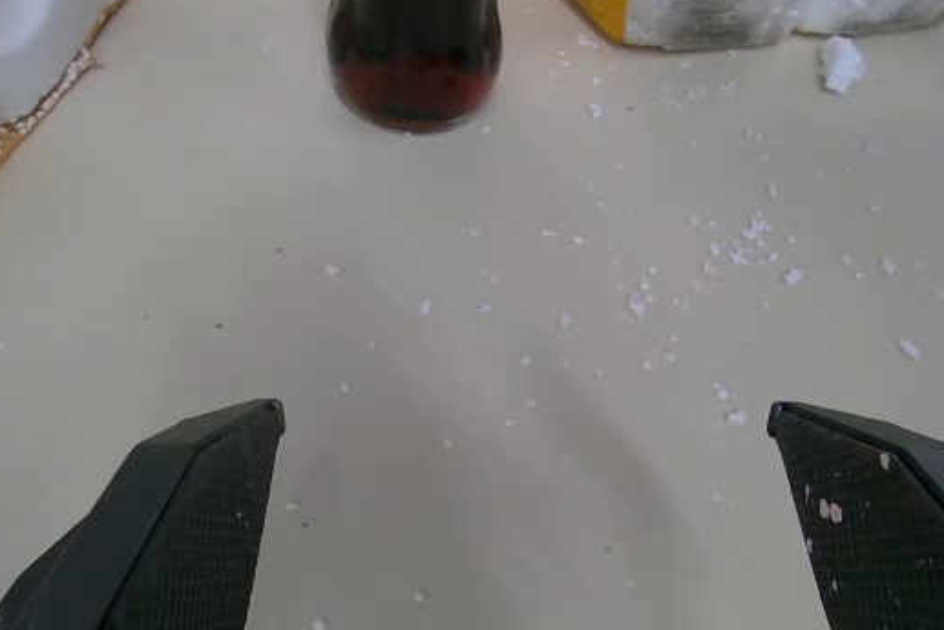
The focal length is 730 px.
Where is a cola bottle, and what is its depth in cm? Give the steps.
Pixel: (415, 33)
Opposite edges: (329, 25), (499, 31)
Apparent size = sqrt((499 - 329)**2 + (31 - 25)**2) = 170 px
True size ~ 5.2 cm
Distance = focal length * true size / apparent size = 730 * 5.2 / 170 = 22.3 cm
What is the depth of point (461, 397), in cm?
18.0
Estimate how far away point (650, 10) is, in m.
0.253
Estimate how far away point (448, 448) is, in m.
0.173
